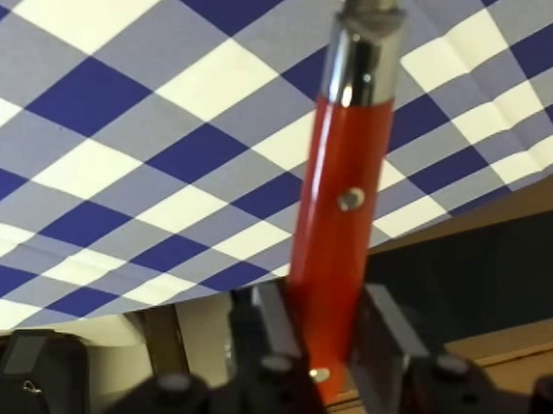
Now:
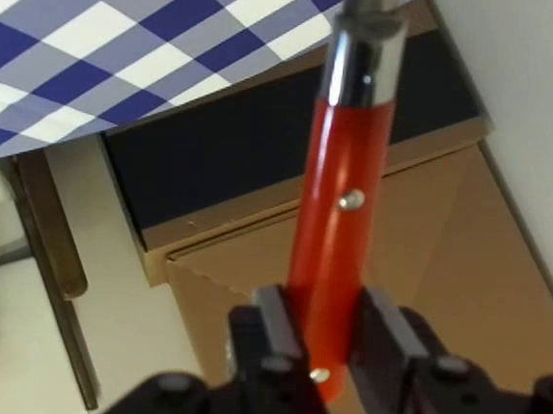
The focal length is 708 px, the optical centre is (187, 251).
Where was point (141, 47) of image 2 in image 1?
[236, 224]
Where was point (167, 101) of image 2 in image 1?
[270, 272]
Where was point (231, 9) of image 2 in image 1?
hidden
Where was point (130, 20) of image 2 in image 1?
[221, 201]
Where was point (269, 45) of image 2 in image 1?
[372, 224]
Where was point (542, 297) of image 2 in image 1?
out of view
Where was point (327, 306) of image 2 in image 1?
on the gripper
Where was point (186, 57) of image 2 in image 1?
[285, 233]
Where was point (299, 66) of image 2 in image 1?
[435, 231]
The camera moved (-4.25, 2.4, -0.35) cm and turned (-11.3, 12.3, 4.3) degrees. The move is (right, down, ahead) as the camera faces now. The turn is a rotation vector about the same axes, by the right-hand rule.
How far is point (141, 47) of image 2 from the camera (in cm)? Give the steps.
In image 1: (236, 224)
Lens distortion: small
Corrected for the turn = (236, 224) rotated by (11.3, -12.3, -4.3) degrees = (74, 82)
Disparity in x = 74 - 141 = -67 px
Pixels from centre = 74 - 187 = -113 px
Depth = (focal length · move right - pixels from centre · move ahead) / disparity = (708 · (-4.25) - (-113) · (-0.35)) / (-67) = (-3009 - 39.55) / (-67) = -3048.55 / (-67) = 45.5 cm
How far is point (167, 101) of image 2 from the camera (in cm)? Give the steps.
In image 1: (270, 272)
Lens distortion: small
Corrected for the turn = (270, 272) rotated by (11.3, -12.3, -4.3) degrees = (113, 130)
Disparity in x = 113 - 167 = -54 px
Pixels from centre = 113 - 187 = -74 px
Depth = (focal length · move right - pixels from centre · move ahead) / disparity = (708 · (-4.25) - (-74) · (-0.35)) / (-54) = (-3009 - 25.9) / (-54) = -3034.9 / (-54) = 56.2 cm
